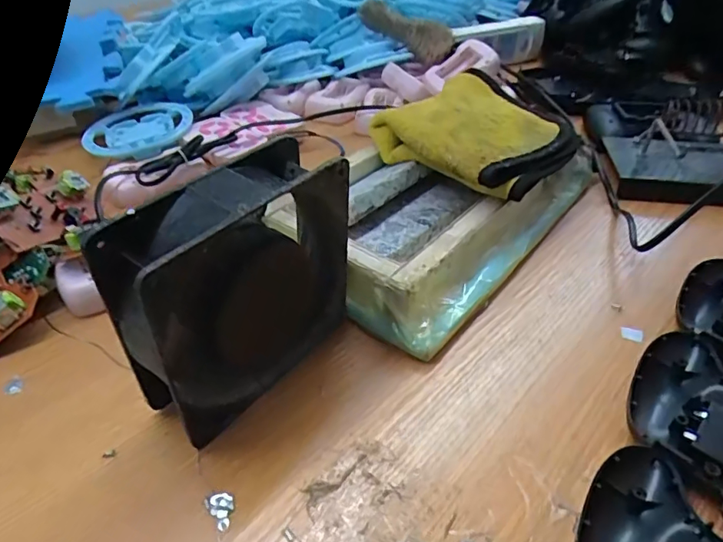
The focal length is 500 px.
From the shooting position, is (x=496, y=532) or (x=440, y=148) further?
(x=440, y=148)

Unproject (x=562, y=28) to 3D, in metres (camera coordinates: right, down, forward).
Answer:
(0.280, -0.339, 0.702)

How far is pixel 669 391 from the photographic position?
27.7 cm

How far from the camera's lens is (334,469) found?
248 millimetres

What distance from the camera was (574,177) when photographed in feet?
1.41

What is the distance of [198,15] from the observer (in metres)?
0.65

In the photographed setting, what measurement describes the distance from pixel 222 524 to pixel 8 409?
0.15 meters

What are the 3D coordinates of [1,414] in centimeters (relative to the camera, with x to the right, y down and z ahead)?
(-19.7, 7.8, 27.5)

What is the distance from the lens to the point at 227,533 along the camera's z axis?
0.22 metres

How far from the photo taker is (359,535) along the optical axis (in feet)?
0.73

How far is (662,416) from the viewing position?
0.26 metres

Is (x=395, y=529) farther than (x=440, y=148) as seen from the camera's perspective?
No

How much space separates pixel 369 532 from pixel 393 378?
3.43 inches

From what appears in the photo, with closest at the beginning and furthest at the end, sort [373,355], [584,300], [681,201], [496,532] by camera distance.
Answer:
[496,532] → [373,355] → [584,300] → [681,201]

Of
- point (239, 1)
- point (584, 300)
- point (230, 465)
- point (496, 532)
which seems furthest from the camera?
point (239, 1)

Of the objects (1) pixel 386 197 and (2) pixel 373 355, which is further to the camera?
(1) pixel 386 197

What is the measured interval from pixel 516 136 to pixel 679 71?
0.45 metres

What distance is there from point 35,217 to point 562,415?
1.209ft

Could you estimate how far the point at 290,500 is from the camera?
23.6 cm

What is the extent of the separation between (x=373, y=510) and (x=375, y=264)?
13.8 cm

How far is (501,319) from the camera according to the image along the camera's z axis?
32.5 centimetres

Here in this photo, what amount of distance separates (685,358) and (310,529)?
225 mm

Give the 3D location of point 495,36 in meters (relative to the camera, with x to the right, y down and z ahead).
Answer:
(0.181, -0.315, 0.676)
